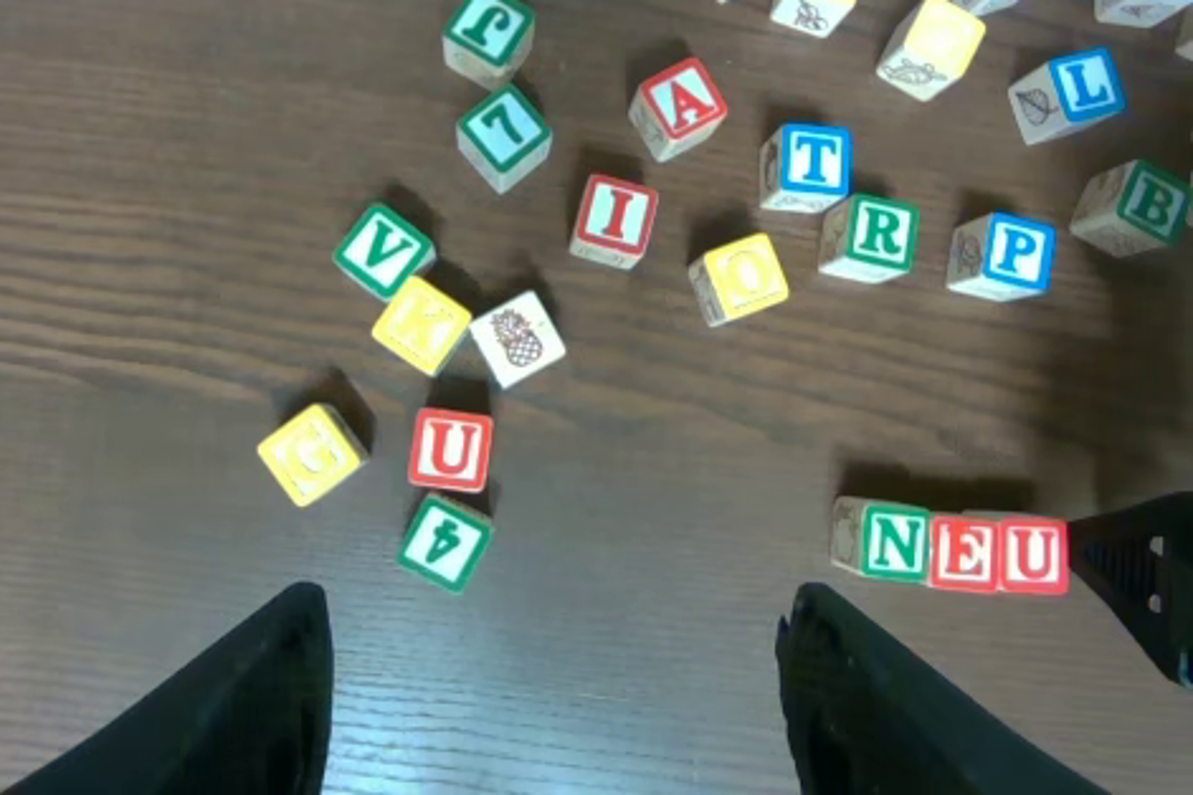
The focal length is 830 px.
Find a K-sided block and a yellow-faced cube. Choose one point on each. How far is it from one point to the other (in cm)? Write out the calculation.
K-sided block: pixel (1004, 246), depth ≈ 35.5 cm
Yellow-faced cube: pixel (424, 322), depth ≈ 33.2 cm
Difference in the image plane ≈ 25.0 cm
Depth difference = 35.5 − 33.2 = 2.3 cm
Straight-line distance = √(difference in the image plane² + depth difference²) = √(25.0² + 2.3²) = 25.1 cm
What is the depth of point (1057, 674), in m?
0.369
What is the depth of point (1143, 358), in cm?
38.7
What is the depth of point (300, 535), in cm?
34.9
